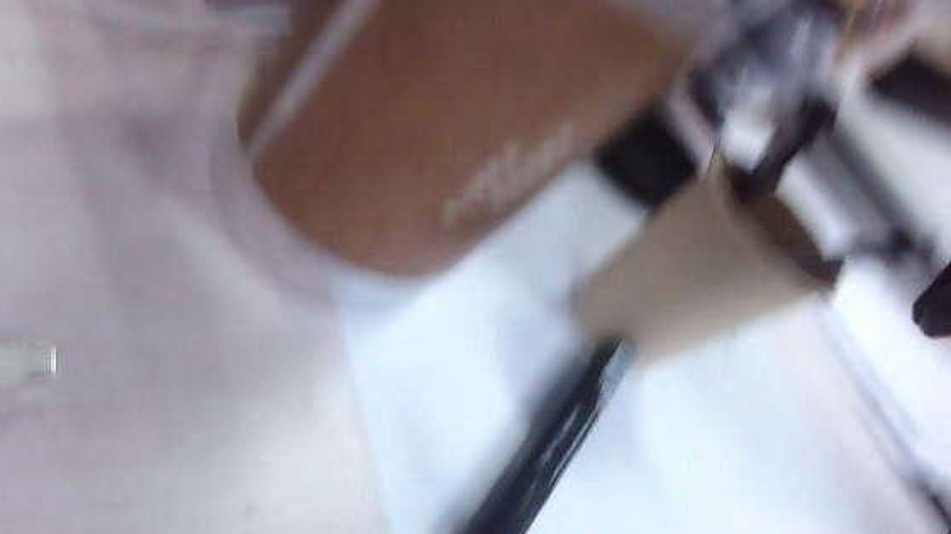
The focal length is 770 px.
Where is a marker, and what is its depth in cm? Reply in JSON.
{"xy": [536, 458], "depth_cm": 27.8}
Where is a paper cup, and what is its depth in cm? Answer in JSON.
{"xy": [697, 272], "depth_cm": 30.9}
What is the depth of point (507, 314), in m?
0.330
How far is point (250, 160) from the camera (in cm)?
23.3
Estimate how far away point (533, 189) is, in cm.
23.2
